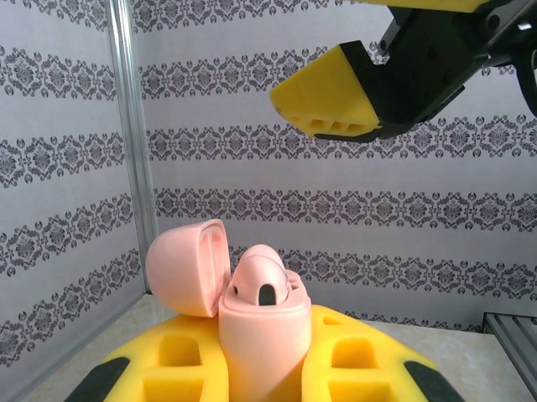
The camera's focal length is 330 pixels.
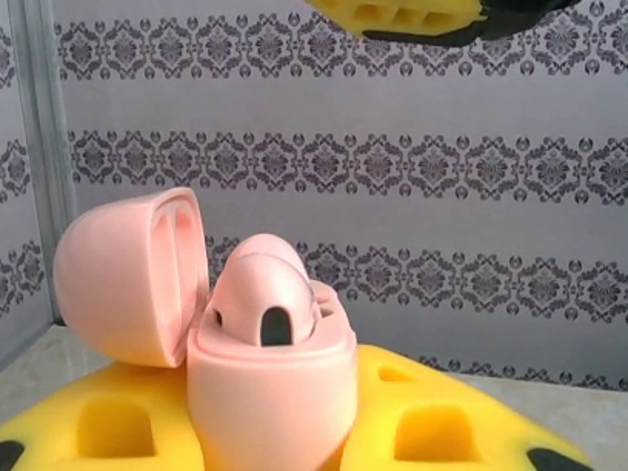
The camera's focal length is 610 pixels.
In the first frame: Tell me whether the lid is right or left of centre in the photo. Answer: left
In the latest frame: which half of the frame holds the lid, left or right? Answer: left
